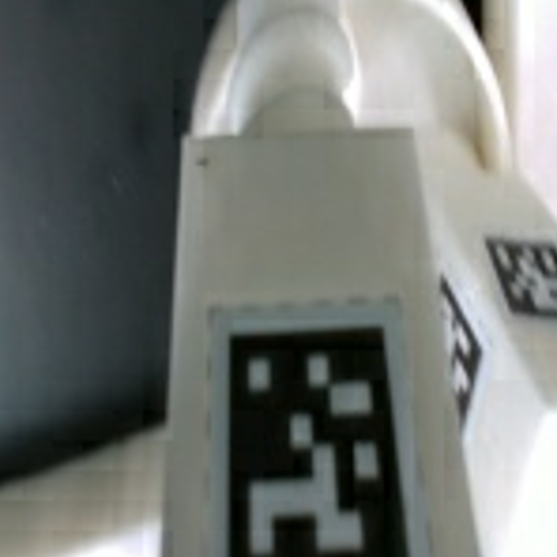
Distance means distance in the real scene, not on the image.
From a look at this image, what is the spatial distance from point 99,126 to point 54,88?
0.050 ft

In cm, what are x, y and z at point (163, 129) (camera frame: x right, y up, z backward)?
(-3.9, 2.8, -20.0)

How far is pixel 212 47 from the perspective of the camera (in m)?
0.18

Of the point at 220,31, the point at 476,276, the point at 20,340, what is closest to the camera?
the point at 476,276

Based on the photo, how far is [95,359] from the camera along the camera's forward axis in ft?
0.76

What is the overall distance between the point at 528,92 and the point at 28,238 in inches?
6.51

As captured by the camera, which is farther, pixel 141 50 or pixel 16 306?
pixel 16 306

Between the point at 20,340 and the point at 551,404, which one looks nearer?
the point at 551,404

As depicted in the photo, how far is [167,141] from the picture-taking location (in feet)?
0.66

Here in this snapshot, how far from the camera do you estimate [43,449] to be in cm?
24.3

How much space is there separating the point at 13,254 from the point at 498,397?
164mm

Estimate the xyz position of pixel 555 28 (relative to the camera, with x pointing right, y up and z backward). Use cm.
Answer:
(7.5, 3.8, -16.4)

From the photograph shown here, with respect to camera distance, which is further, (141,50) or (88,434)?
(88,434)

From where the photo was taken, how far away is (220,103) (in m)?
0.17

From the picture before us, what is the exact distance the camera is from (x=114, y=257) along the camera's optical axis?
215 millimetres

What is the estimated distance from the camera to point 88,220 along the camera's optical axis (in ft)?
0.69

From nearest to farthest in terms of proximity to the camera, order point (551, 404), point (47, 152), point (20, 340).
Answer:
point (551, 404) < point (47, 152) < point (20, 340)

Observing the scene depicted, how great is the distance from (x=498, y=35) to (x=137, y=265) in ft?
0.42

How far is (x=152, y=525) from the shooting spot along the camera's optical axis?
0.22 metres

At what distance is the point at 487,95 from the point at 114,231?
4.95 inches

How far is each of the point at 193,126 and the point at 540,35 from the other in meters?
0.10

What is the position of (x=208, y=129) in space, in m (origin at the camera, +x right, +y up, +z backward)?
(-0.020, 0.024, -0.172)

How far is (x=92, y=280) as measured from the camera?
217 mm
